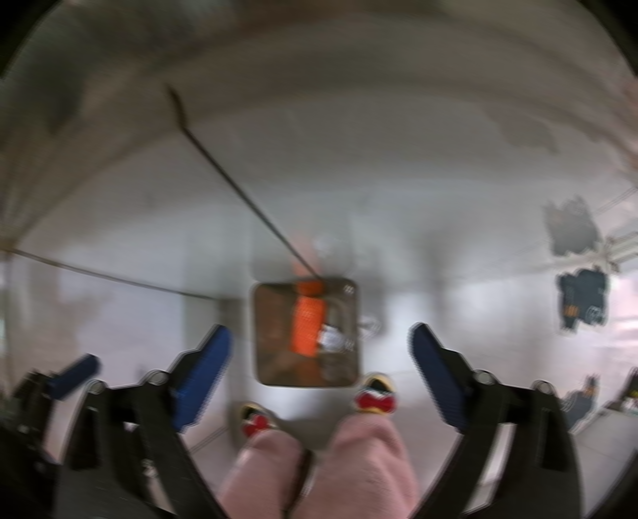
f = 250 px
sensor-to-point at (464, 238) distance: 245 mm
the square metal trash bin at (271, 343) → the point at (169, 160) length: 387 mm
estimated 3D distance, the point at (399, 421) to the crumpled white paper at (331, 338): 514 mm
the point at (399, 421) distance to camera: 652 mm
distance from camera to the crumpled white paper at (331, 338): 417 mm
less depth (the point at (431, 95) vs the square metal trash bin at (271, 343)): the point at (431, 95)
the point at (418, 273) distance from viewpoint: 485 mm
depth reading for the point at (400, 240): 241 mm
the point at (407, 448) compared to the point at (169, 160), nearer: the point at (169, 160)
